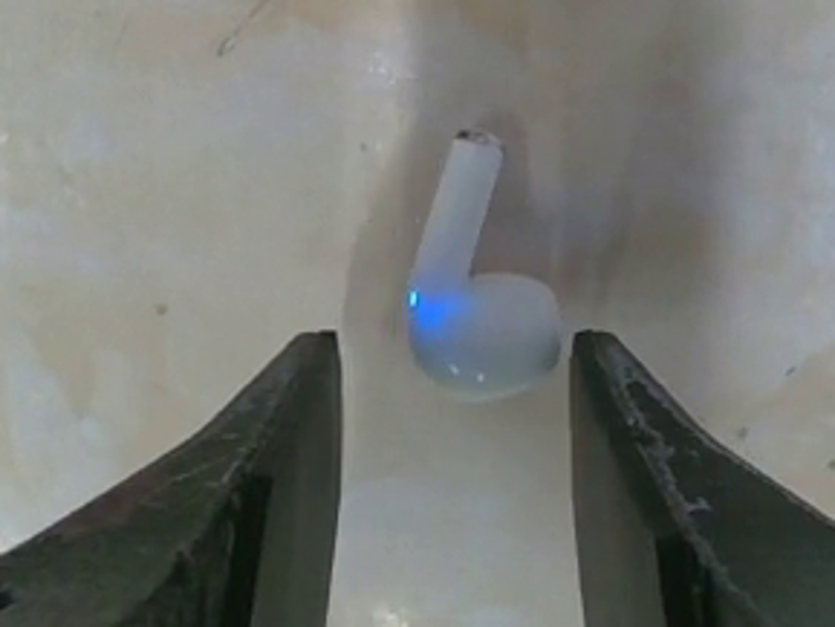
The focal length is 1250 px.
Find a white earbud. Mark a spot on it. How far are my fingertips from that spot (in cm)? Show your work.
Where the fingertips would meet: pixel (455, 358), depth ≈ 14.9 cm
White earbud: pixel (483, 319), depth ≈ 14.8 cm
Forward = object depth − fingertip depth = 14.8 − 14.9 = -0.1 cm
Right of the fingertips ≈ 0.3 cm
Down from the fingertips ≈ -0.5 cm
Straight-line distance = √(forward² + right² + down²) = √((-0.1)² + 0.3² + (-0.5)²) = 0.6 cm
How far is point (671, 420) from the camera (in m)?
0.113
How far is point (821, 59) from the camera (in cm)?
14.2
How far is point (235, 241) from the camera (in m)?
0.160
